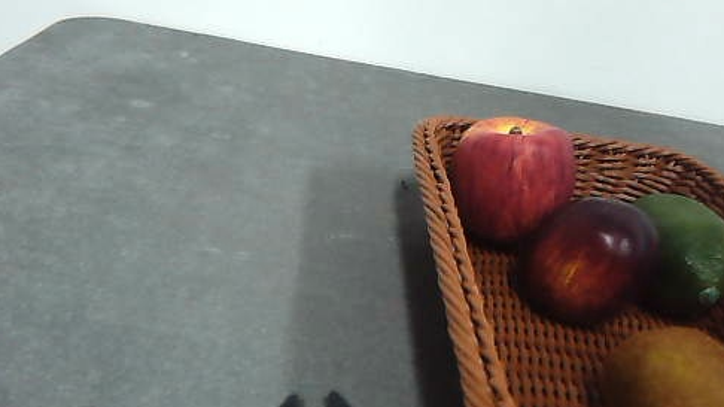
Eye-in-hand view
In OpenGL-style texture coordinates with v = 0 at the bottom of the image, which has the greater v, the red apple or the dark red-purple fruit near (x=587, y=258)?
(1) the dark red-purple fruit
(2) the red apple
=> 2
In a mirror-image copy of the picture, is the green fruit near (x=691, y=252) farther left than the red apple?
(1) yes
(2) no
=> 1
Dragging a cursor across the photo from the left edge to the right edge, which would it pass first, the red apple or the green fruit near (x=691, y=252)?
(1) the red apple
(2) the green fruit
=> 1
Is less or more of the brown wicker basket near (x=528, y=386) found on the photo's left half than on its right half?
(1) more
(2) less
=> 2
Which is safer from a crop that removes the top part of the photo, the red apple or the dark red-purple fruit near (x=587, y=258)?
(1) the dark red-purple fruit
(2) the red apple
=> 1
